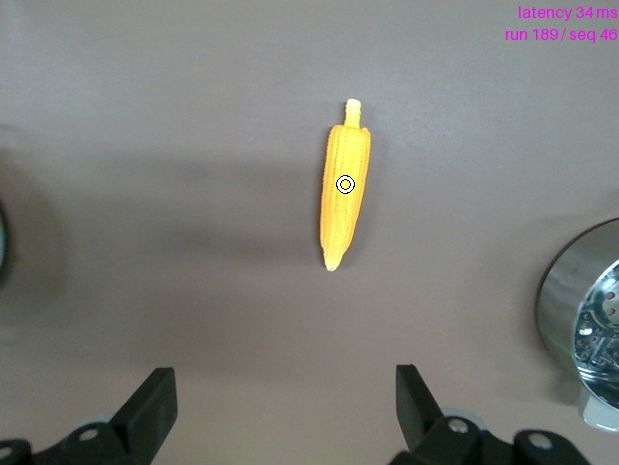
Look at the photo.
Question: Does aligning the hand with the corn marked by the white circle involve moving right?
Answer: Yes.

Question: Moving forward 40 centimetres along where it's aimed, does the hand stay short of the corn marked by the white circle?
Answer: No.

